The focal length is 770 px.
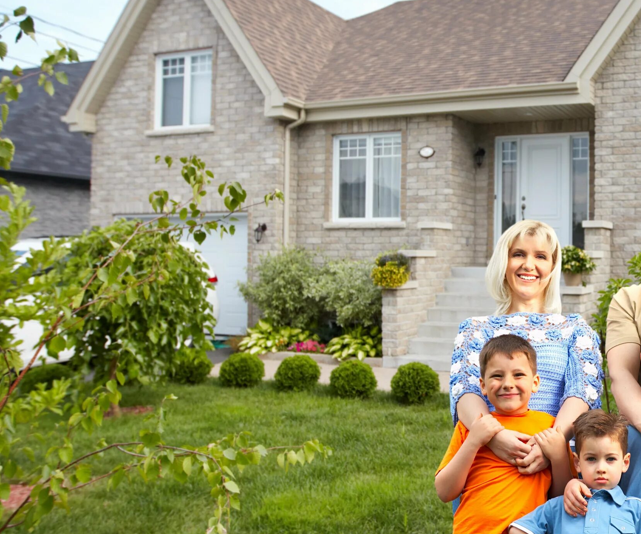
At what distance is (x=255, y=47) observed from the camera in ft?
46.7

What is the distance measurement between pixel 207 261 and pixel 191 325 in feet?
20.3

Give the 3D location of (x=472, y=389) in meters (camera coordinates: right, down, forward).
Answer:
(0.53, 0.42, 2.68)

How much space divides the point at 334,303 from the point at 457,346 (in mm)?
9970

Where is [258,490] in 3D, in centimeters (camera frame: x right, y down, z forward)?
(-45, 163, 585)

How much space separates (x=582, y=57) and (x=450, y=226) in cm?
347

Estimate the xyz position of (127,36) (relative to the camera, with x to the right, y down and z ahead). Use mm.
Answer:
(-3855, -4642, 15512)

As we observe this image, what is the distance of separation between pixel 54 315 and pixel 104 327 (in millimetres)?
5404

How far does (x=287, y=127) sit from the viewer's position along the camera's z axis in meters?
14.4

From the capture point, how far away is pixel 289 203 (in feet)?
48.1

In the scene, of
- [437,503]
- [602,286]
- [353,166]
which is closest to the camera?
[437,503]

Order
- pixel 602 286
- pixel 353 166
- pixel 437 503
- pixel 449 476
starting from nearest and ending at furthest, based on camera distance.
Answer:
pixel 449 476
pixel 437 503
pixel 602 286
pixel 353 166

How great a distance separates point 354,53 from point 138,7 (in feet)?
14.7

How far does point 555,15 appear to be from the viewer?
14734mm

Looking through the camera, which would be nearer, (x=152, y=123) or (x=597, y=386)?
(x=597, y=386)

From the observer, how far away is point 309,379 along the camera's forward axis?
9.84 meters

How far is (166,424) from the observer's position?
2.91m

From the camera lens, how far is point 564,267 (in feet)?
35.9

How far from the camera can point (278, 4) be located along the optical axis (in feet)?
54.6

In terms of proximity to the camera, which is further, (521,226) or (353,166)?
(353,166)

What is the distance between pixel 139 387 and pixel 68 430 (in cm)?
689

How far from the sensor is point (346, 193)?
1448 cm

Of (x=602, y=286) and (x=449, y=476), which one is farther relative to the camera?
(x=602, y=286)
